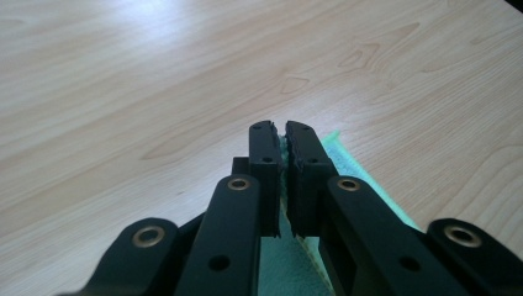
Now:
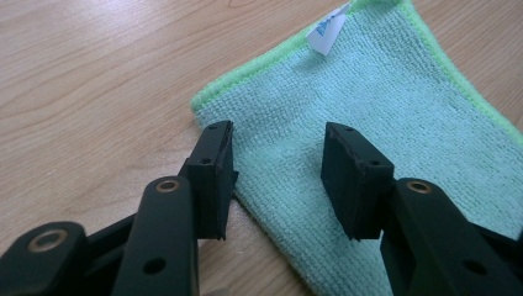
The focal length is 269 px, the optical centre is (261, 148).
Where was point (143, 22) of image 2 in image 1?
[228, 101]
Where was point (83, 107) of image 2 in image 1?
[195, 155]
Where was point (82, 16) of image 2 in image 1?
[192, 94]
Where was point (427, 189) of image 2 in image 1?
on the gripper
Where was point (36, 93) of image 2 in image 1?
[168, 143]
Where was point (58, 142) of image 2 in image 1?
[182, 175]
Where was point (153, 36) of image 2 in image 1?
[235, 110]
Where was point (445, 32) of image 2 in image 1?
[423, 120]
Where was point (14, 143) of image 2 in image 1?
[159, 173]
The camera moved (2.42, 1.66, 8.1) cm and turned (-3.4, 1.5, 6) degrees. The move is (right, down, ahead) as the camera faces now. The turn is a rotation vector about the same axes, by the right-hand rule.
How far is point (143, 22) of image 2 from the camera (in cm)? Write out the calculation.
In image 1: (228, 101)
Lens distortion: small
Without the rotation = (228, 101) rotated by (3.4, -1.5, -6) degrees = (215, 88)
Disparity in x = 215 − 143 = 72 px
Pixels from centre = 215 − 261 = -46 px
Depth = (focal length × move right − pixels from centre × move ahead) ÷ disparity = (269 × 2.42 − (-46) × 8.1) ÷ 72 = (650.98 − (-372.6)) ÷ 72 = 1023.58 ÷ 72 = 14.2 cm
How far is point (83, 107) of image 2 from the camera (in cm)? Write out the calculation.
In image 1: (195, 155)
Lens distortion: small
Without the rotation = (195, 155) rotated by (3.4, -1.5, -6) degrees = (188, 146)
Disparity in x = 188 − 83 = 105 px
Pixels from centre = 188 − 261 = -73 px
Depth = (focal length × move right − pixels from centre × move ahead) ÷ disparity = (269 × 2.42 − (-73) × 8.1) ÷ 105 = (650.98 − (-591.3)) ÷ 105 = 1242.28 ÷ 105 = 11.8 cm
